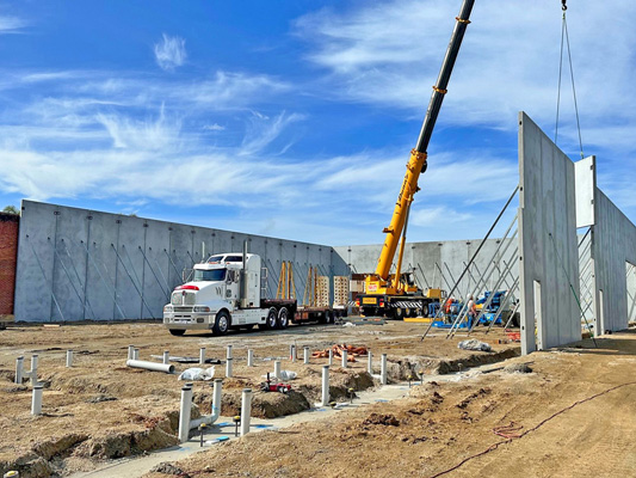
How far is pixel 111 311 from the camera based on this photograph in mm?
32207

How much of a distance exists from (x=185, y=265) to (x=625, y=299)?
28750 mm

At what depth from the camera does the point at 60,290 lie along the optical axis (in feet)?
98.5

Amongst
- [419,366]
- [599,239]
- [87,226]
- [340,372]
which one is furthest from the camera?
[87,226]

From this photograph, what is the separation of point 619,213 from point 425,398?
2916cm

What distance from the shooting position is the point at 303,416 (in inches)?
318

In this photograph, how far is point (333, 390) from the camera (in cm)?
947

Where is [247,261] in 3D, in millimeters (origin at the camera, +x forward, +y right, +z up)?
(23703, -3089, -972)

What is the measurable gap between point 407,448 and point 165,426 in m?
3.07

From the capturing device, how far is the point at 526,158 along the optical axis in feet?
53.8

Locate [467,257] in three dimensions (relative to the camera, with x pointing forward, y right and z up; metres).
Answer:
(48.94, 13.64, -1.69)

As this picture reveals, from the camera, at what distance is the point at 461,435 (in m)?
6.62

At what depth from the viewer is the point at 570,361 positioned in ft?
45.9

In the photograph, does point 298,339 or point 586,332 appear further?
point 586,332

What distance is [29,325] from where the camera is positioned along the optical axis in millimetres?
27153

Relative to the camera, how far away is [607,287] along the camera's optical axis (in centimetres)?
2727

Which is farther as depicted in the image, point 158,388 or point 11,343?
point 11,343

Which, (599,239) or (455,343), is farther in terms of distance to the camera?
(599,239)

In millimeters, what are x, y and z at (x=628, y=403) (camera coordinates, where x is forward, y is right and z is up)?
(8733, 5090, -2692)

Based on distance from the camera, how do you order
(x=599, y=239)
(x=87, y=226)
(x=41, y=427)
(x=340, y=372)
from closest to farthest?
(x=41, y=427)
(x=340, y=372)
(x=599, y=239)
(x=87, y=226)

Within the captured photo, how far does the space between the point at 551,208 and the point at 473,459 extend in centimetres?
1474

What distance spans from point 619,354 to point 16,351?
18.0 meters

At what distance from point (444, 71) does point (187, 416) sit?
24.0 metres
